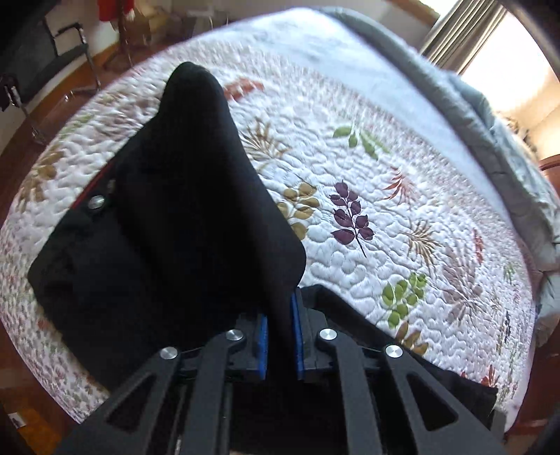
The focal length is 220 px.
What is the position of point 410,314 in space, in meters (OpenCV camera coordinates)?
(0.174, 0.103, 0.234)

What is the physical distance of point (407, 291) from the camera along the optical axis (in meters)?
0.24

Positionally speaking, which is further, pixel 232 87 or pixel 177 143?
pixel 232 87

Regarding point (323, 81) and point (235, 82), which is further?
point (323, 81)

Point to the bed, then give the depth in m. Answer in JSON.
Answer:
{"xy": [385, 168], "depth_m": 0.316}

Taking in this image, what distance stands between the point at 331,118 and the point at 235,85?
6.88 inches

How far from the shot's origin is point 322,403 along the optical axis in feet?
0.48

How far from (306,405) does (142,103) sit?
44.1 centimetres

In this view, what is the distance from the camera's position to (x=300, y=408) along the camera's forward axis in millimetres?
143

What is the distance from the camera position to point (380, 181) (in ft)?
0.98

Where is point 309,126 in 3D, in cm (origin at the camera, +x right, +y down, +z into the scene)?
(4.5, -16.9, 29.5)

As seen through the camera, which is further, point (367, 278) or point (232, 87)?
point (232, 87)

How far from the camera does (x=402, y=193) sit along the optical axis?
307mm

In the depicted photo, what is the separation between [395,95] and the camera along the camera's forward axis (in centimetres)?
47.9

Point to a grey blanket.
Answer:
(490, 116)

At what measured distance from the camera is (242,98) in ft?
0.93

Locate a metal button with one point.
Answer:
(95, 201)

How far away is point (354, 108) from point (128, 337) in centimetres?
50.3

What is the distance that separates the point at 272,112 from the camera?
0.937ft

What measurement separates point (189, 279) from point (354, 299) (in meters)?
0.17
